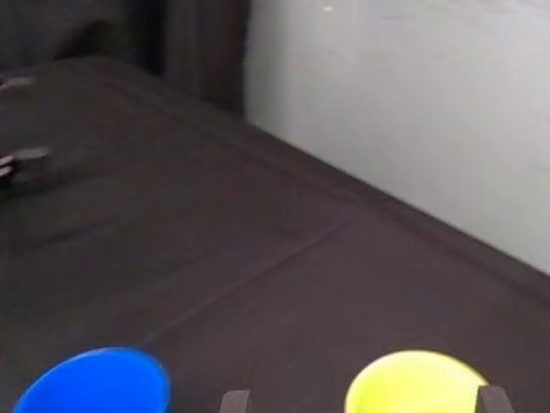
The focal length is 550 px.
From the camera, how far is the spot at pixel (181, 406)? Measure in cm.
Approximately 34.0 centimeters.
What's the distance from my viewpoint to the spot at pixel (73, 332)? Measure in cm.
Approximately 39.5 centimeters.
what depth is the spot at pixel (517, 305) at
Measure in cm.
Approximately 40.2 centimeters.
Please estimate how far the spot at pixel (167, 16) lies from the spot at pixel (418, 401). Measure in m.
Approximately 0.801 meters.
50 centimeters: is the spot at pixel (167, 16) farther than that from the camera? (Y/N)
Y.
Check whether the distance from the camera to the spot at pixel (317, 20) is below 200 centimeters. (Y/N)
Y.
